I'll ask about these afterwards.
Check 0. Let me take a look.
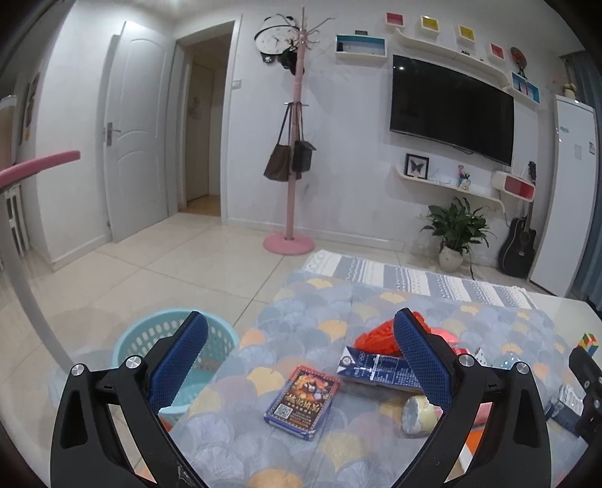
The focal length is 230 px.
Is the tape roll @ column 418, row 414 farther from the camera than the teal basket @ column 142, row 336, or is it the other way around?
The teal basket.
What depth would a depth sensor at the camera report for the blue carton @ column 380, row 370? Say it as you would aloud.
Two hundred twenty-five millimetres.
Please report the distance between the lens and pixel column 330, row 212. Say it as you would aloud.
One thousand seven hundred sixty-seven millimetres.
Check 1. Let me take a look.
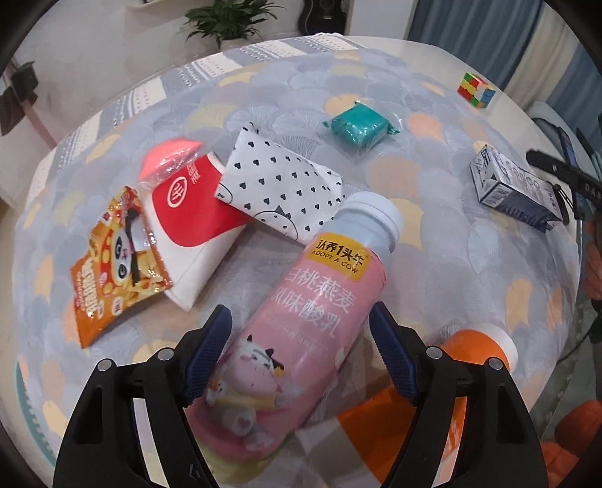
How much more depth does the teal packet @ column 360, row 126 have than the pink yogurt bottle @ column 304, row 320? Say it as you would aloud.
Eighty-five millimetres.
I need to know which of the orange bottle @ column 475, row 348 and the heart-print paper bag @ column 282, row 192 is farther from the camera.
The heart-print paper bag.
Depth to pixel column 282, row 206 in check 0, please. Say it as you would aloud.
One thousand eight hundred forty-four millimetres.
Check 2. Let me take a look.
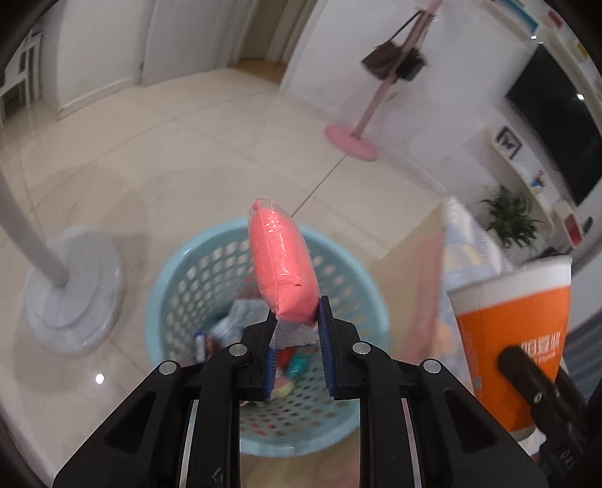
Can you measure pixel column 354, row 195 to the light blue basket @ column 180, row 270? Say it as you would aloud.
Nine hundred millimetres.
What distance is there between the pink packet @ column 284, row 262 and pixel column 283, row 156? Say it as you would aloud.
Nine hundred eighty-seven millimetres.
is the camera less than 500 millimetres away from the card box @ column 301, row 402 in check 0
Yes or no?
Yes.
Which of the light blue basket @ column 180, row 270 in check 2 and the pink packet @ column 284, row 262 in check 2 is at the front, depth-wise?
The pink packet.
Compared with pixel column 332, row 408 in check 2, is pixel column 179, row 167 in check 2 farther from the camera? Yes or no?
Yes.
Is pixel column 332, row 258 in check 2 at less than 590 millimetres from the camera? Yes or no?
Yes.
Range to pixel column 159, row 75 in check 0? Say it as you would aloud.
One thousand four hundred fifty-eight millimetres.
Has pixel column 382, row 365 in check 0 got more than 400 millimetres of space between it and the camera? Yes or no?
No.
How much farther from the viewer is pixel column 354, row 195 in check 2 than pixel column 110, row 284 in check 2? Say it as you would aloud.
Five hundred seventy-six millimetres.
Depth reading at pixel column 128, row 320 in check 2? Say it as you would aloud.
Four hundred eighteen millimetres.
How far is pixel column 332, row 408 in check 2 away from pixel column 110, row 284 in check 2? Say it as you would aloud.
Five hundred fifty-eight millimetres.
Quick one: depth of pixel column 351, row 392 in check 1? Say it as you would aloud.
One hundred fifteen millimetres.
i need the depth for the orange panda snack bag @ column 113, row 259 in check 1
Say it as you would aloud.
One hundred nineteen millimetres.
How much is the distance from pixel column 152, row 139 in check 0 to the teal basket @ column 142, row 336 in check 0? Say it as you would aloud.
Two thousand one hundred seven millimetres.
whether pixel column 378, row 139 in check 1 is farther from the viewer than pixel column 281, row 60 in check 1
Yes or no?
No.
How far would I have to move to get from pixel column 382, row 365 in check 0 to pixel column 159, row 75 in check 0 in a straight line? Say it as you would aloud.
Two thousand six hundred fifty-one millimetres.
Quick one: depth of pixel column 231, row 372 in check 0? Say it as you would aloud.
Two hundred sixty-four millimetres.
